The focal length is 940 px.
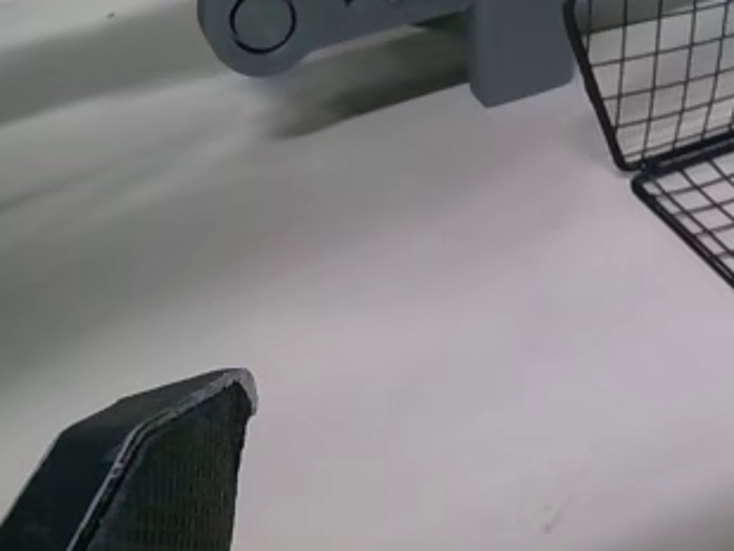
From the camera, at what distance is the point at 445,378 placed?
0.262 m

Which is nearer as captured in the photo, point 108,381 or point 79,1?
point 108,381

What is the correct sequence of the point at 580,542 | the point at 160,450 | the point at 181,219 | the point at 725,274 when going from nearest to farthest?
1. the point at 160,450
2. the point at 580,542
3. the point at 725,274
4. the point at 181,219

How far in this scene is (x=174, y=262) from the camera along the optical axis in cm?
32.5

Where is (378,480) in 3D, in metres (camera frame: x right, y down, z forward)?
(0.003, 0.052, 0.238)

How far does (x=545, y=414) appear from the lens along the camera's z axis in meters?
0.247

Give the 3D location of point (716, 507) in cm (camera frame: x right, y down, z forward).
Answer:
(8.4, 5.6, 21.5)

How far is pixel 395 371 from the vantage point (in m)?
0.268

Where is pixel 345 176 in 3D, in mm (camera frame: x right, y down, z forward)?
(-7, -36, 351)

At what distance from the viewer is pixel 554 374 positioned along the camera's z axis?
0.845ft

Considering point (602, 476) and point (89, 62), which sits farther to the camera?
point (89, 62)

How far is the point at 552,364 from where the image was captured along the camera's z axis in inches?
10.24

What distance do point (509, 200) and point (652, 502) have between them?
13.5 centimetres

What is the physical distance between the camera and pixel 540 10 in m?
0.357

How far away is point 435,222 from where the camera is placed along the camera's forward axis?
321 millimetres

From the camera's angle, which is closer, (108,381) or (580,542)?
(580,542)

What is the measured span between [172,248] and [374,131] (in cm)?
9.3

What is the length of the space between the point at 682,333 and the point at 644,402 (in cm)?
3.0

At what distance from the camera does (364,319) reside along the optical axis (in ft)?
0.945

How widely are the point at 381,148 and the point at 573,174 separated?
7.5 centimetres

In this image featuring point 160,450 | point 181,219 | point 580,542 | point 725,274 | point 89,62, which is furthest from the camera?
point 89,62

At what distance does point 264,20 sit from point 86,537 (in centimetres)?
27.7

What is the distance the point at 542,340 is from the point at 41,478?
8.20 inches
